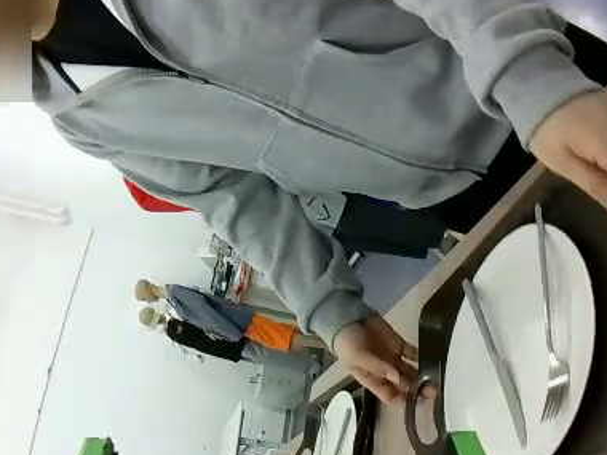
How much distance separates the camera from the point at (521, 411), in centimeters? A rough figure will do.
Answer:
50 centimeters.
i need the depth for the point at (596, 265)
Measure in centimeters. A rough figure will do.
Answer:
45 centimeters.
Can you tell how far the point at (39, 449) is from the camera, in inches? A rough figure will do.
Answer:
190 inches.
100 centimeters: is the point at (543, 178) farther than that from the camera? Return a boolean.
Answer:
False
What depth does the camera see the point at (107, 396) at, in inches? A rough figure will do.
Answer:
206 inches.
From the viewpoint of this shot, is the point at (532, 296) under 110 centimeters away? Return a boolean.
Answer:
True
